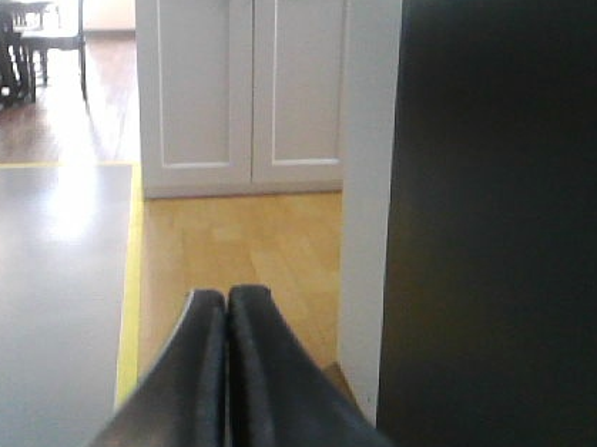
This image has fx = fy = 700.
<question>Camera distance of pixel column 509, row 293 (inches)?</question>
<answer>Around 32.9 inches</answer>
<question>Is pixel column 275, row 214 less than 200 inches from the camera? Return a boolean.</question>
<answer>True</answer>
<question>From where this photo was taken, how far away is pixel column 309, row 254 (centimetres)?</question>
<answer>Around 244.1 centimetres</answer>
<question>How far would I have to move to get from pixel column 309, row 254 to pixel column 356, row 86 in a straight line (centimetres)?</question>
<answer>Around 98.4 centimetres</answer>
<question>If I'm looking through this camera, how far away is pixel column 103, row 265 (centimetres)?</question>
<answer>Around 230.6 centimetres</answer>
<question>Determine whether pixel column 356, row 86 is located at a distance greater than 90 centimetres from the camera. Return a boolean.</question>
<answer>True</answer>
